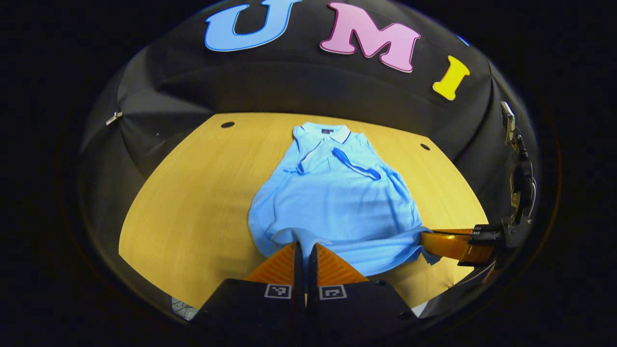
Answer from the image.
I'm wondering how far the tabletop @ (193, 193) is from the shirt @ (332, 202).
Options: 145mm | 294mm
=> 294mm
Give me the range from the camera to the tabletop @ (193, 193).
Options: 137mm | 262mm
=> 262mm
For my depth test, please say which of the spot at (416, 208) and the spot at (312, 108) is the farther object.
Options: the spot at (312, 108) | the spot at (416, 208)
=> the spot at (312, 108)
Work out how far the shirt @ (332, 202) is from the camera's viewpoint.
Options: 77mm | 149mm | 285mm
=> 285mm
